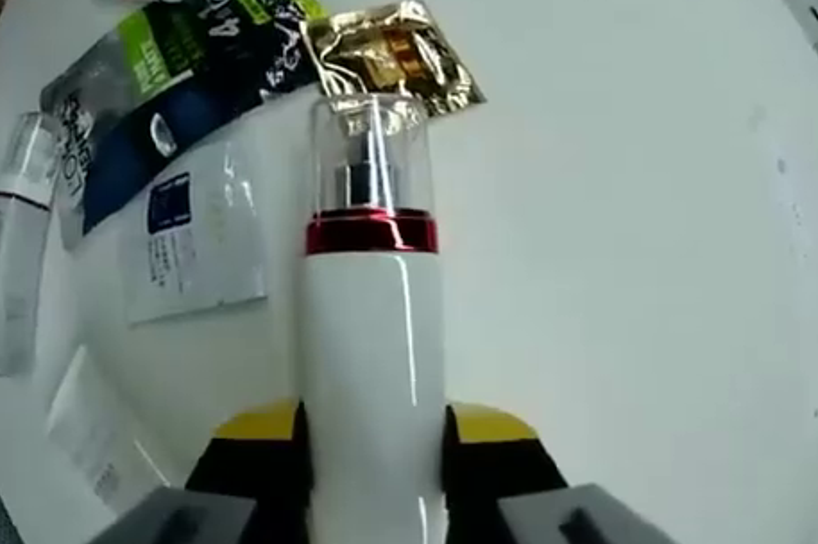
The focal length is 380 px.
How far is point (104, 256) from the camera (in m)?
0.127
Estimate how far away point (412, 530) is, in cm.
7.9
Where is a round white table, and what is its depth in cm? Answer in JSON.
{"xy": [656, 131], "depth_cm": 15.2}
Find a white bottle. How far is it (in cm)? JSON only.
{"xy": [371, 382], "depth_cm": 8.6}
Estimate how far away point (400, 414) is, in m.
0.085
